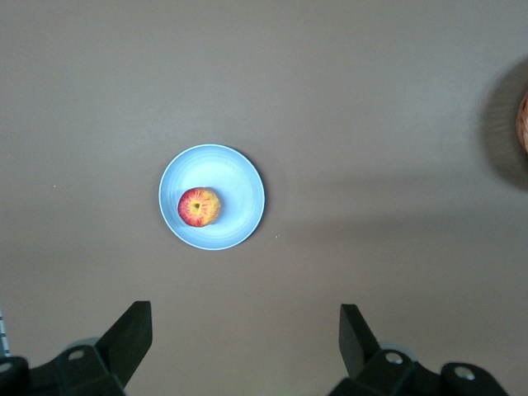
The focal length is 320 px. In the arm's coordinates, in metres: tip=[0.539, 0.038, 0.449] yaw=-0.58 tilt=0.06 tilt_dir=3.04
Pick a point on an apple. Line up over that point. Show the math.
Apple: pixel (199, 205)
Going straight down, the gripper lands at: (275, 206)
Gap right in the image: about -0.132 m
Gap up in the image: about 0.009 m
Image right, in the arm's axes = (cos(yaw), sin(yaw)) = (cos(-0.58), sin(-0.58)) = (0.836, -0.548)
Image up, in the arm's axes = (-sin(yaw), cos(yaw)) = (0.548, 0.836)
Move = gap right * image right + gap up * image up = -0.132 * (0.836, -0.548) + 0.009 * (0.548, 0.836) = (-0.105, 0.080) m
Goal = tip + move = (0.539, 0.038) + (-0.105, 0.080) = (0.434, 0.118) m
Distance to move = sqrt((-0.105)^2 + 0.080^2) = 0.132 m
Already lined up (within 0.02 m)? 0.132 >= 0.02, so no
